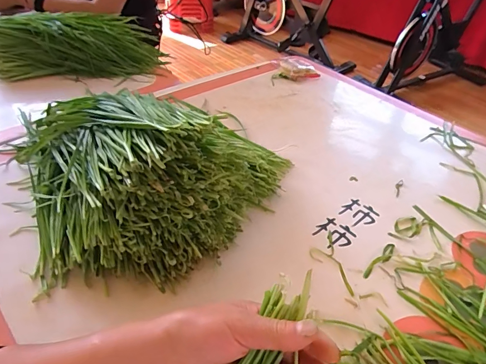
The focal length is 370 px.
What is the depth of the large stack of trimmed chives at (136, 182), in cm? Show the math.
Endpoints: (15, 161), (289, 161)
Real size: about 34.4 cm
Size in the image = 289 - 15 = 274 px
Distance from the camera = focal length * real size / size in the image = 370 * 34.4 / 274 = 46.5 cm
